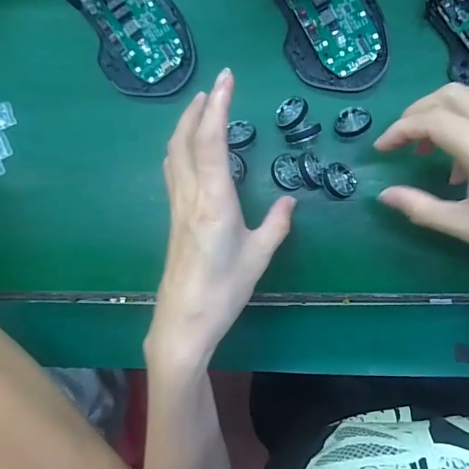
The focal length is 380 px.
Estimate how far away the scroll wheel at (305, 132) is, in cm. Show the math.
Opposite edges: (285, 140), (321, 126)
True span ≈ 2.8 cm
Span in the image = √((321 − 285)² + (140 − 126)²) = 39 px
Depth = focal length × true span / span in the image = 380 × 2.8 / 39 = 27.3 cm
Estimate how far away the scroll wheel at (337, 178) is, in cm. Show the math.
Opposite edges: (339, 162), (339, 199)
True span ≈ 2.7 cm
Span in the image = 199 − 162 = 37 px
Depth = focal length × true span / span in the image = 380 × 2.7 / 37 = 27.7 cm
